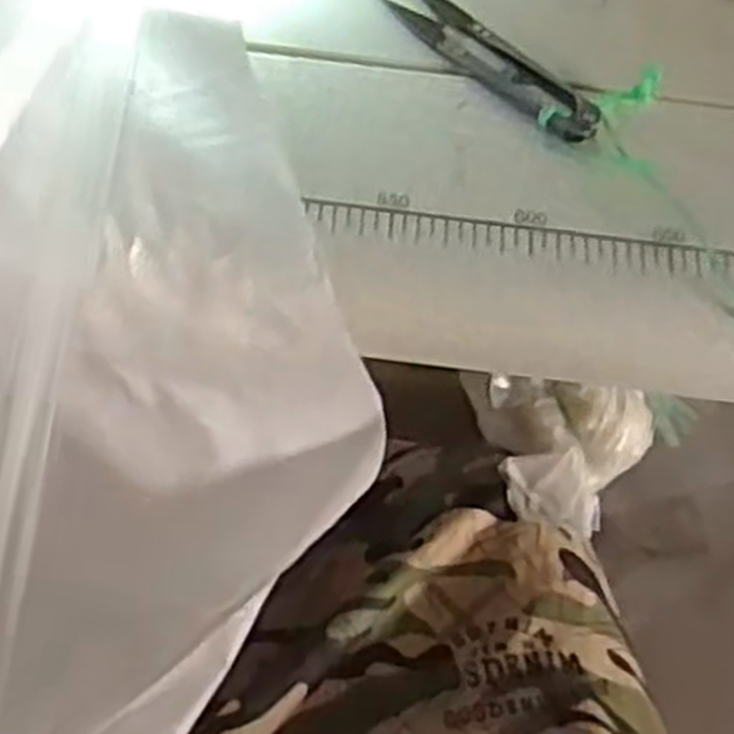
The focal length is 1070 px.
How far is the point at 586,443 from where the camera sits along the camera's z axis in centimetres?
54.8

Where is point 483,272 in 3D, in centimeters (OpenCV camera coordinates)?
(4.1, -3.3, 37.6)

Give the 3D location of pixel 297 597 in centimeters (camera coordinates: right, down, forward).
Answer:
(-3.6, 11.8, 54.4)

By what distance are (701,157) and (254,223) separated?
0.165 metres

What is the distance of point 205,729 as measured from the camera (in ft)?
1.481

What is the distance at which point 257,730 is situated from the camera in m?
0.457

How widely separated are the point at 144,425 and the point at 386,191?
5.14 inches

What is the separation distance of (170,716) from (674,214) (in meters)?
0.275

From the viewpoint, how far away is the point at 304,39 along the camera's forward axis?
405 millimetres

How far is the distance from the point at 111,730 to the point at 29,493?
0.162 meters

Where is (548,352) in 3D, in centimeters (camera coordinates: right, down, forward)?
(6.5, -0.5, 38.4)

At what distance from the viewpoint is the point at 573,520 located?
549mm

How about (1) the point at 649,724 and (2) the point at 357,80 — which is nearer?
(2) the point at 357,80

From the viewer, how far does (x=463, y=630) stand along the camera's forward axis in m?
0.507

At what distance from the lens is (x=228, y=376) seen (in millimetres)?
398

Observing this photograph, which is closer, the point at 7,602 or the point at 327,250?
the point at 7,602

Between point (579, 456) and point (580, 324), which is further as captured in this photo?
point (579, 456)

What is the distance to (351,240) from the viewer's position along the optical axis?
37.2cm

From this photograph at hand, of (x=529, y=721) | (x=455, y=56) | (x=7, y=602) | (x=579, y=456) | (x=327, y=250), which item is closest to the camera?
(x=7, y=602)

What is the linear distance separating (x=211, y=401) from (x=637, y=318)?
0.160 metres

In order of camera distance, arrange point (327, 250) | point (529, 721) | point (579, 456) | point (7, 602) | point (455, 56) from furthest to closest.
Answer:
point (579, 456) → point (529, 721) → point (455, 56) → point (327, 250) → point (7, 602)

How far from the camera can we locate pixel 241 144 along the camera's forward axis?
382mm
